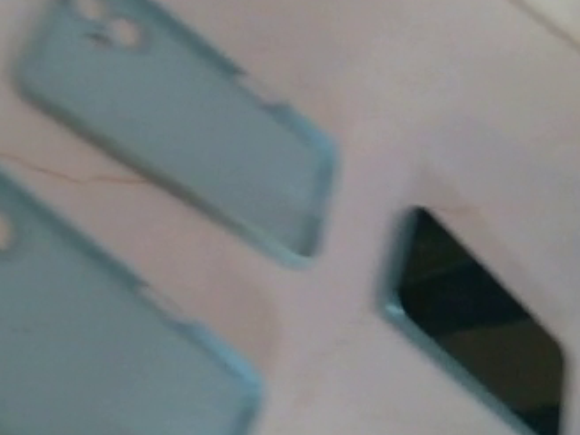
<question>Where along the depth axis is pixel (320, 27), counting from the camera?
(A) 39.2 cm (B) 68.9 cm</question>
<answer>A</answer>
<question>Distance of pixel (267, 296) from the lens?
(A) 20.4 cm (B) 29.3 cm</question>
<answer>B</answer>
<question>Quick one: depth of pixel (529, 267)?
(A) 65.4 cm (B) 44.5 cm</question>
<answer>B</answer>
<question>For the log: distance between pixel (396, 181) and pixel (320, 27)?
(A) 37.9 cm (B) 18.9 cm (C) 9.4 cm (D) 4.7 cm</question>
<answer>C</answer>
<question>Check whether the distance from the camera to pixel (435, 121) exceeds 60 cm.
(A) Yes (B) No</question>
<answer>B</answer>
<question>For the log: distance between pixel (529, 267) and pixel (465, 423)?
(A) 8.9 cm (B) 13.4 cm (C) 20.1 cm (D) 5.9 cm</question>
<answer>B</answer>
